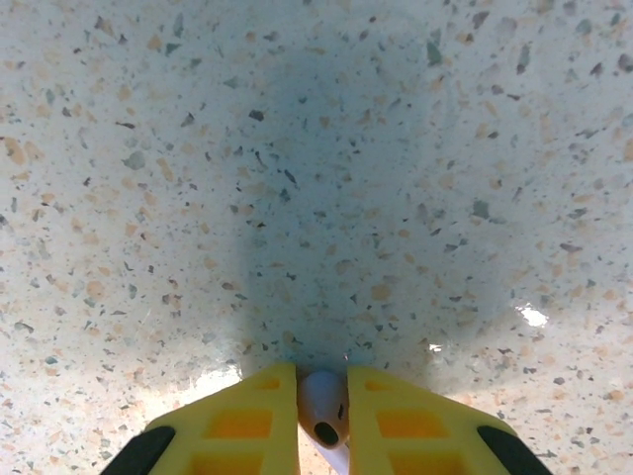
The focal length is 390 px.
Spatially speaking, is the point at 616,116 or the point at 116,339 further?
the point at 116,339

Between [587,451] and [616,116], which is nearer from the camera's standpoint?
[616,116]

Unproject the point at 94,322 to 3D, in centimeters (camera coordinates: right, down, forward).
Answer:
(-5.4, 1.9, 9.3)

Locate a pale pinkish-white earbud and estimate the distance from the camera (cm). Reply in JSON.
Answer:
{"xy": [322, 405], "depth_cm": 8.6}

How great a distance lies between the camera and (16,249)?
3.46 inches

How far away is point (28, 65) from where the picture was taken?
2.95 inches

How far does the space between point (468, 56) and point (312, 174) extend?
3.6 cm

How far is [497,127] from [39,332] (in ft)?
0.375

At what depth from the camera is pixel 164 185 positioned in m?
0.081

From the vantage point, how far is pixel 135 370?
97mm

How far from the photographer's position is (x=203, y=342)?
0.093 metres

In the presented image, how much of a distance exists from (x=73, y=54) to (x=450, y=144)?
75 millimetres

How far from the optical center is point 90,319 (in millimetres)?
93

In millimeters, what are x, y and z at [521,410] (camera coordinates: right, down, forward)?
(50, 41, 93)

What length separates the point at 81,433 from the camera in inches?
4.11

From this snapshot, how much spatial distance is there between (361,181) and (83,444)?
0.341 ft

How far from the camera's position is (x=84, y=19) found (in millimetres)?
72
